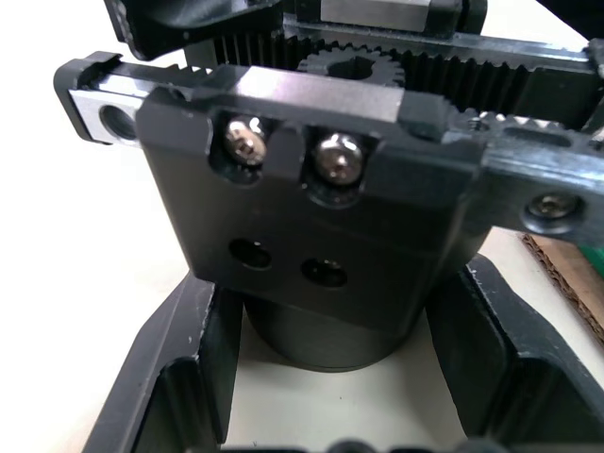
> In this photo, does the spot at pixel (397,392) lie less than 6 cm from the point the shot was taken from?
no
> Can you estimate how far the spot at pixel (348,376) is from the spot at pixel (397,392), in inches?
Just about 0.5 in.
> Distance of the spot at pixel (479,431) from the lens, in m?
0.063 m.
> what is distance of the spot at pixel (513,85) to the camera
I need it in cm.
It's 6.4 cm away.
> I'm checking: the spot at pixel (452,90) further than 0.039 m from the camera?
yes
